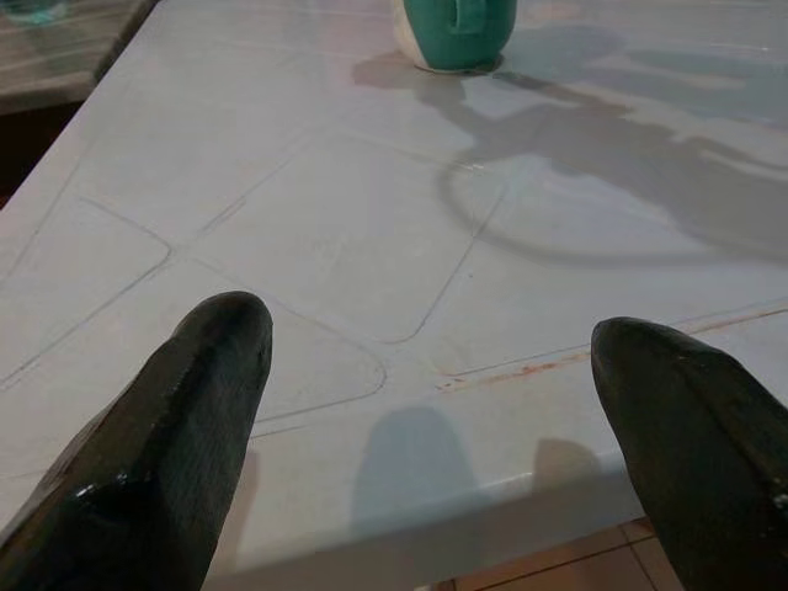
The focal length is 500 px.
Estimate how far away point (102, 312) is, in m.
0.177
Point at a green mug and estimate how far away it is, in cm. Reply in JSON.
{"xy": [447, 36], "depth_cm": 30.2}
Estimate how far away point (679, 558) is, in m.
0.072
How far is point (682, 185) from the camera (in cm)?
20.2
